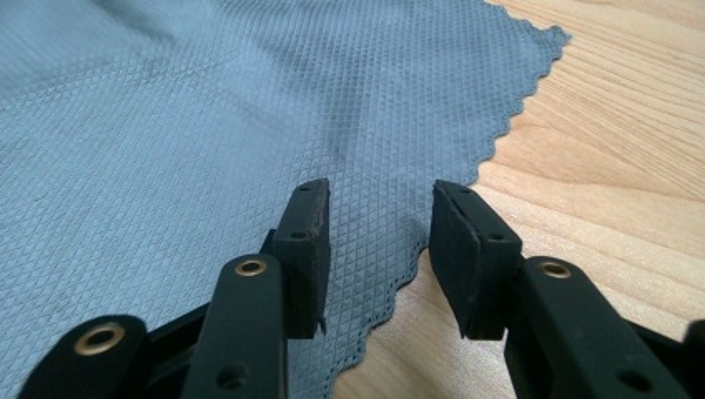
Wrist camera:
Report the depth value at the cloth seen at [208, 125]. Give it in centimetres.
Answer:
approx. 12.8 cm
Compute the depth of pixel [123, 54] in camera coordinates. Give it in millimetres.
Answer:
approx. 148 mm
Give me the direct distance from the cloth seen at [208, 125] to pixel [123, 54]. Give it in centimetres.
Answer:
approx. 5.8 cm
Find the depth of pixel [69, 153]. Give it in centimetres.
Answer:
approx. 11.9 cm
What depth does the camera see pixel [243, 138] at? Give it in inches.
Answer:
approx. 4.9 in
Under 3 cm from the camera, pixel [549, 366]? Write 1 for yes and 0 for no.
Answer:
0
